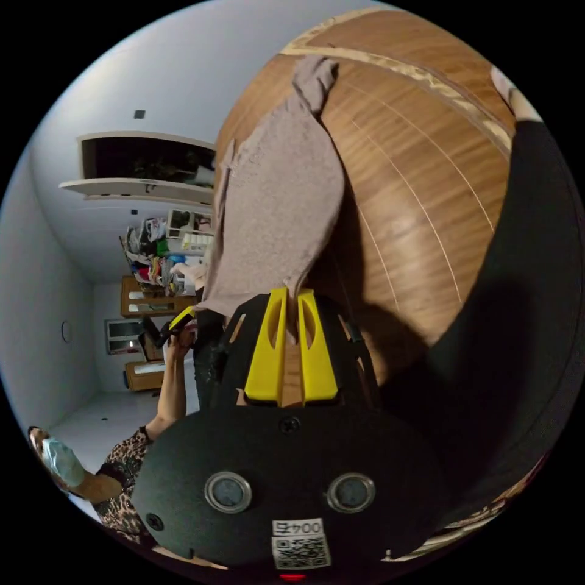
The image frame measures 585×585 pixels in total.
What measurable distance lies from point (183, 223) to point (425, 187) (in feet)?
8.57

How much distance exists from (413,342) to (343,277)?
0.10m

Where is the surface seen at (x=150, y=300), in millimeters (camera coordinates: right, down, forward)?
(-2972, 42, 2900)

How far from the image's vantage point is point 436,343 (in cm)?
11.1

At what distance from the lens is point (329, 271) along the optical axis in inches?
7.70

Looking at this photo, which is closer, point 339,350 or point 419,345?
point 339,350

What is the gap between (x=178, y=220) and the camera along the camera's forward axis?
6.266 ft

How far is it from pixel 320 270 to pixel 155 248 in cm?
270.9

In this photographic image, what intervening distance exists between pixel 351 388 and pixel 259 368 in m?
0.04

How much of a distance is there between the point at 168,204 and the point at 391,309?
2.74 m

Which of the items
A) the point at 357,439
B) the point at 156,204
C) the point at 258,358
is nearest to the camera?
the point at 357,439

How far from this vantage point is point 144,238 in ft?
5.95

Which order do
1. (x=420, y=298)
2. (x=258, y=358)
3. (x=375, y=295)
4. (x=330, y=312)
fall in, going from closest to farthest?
(x=258, y=358)
(x=330, y=312)
(x=420, y=298)
(x=375, y=295)

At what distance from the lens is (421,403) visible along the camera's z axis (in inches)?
4.59

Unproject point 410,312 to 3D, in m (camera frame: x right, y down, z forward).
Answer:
(0.105, 0.012, 0.128)

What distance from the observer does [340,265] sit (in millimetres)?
183

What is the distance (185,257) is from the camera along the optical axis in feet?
7.36

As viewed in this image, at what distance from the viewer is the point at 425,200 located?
10.6 cm

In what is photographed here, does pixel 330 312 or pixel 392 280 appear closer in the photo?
pixel 330 312

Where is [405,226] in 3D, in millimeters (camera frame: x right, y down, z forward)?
(102, -64, 123)

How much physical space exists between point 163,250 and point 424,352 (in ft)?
9.03

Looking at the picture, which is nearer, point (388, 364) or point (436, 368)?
point (436, 368)

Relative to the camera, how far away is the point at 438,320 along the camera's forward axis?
11.0cm
